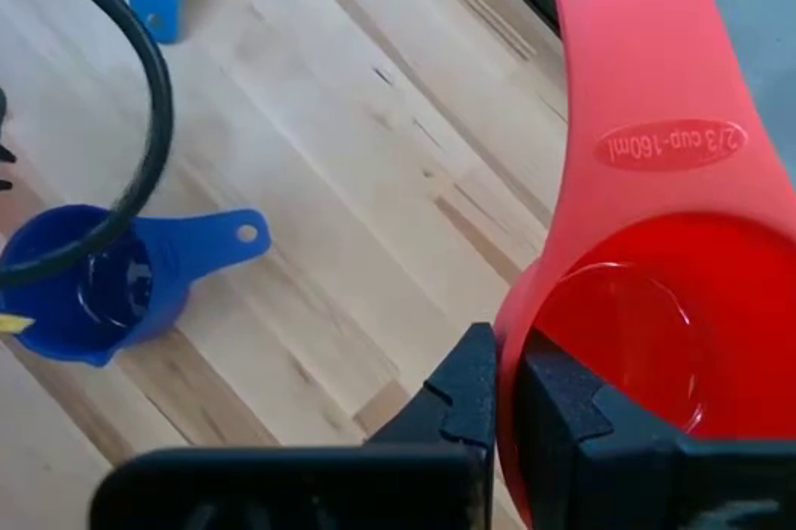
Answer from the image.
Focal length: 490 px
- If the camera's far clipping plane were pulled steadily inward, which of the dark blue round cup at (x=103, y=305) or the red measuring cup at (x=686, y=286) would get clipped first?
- The dark blue round cup.
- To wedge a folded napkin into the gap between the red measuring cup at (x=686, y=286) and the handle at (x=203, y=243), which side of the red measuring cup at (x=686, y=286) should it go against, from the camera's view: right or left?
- Left.
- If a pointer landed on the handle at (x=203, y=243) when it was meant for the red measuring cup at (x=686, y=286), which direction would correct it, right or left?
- Right.
